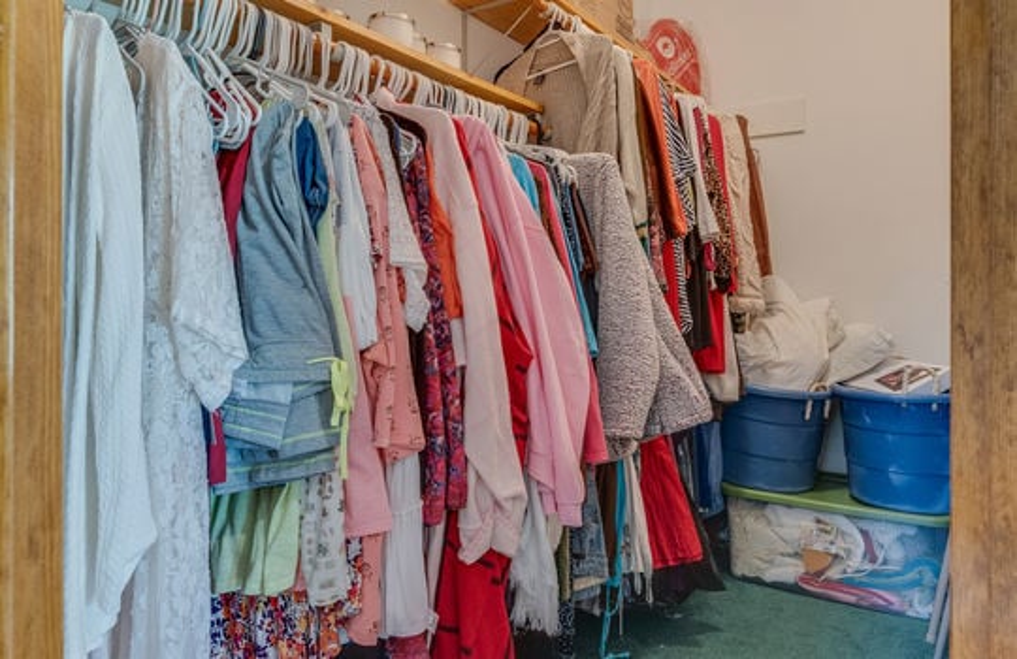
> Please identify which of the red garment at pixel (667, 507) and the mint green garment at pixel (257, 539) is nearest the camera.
the mint green garment
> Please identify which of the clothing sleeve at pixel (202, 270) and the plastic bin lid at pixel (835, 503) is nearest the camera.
the clothing sleeve
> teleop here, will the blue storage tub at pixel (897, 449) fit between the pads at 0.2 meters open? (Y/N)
N
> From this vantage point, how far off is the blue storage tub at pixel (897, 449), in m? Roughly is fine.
2.26 meters
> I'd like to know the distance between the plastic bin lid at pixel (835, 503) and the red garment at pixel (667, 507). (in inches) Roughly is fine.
30 inches
